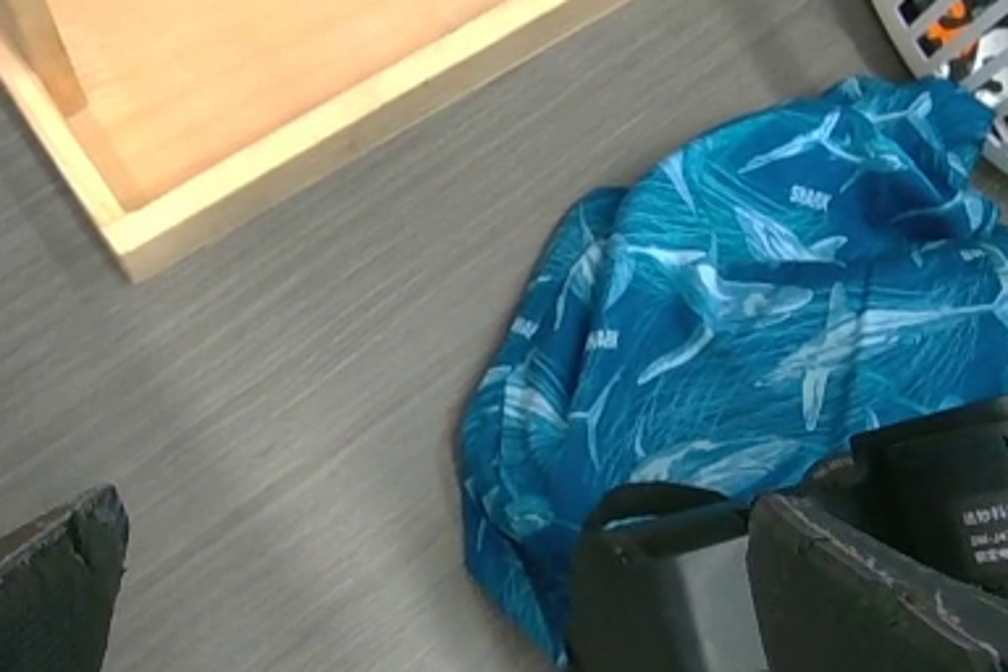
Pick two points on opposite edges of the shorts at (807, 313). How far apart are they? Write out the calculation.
Actual size ~ 32.1 cm
Edges: (456, 488), (999, 218)
Size in pixels = sqrt((999 - 456)**2 + (488 - 218)**2) = 606 px
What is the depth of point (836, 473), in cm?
30.4
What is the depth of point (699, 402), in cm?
49.2
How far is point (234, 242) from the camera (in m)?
0.535
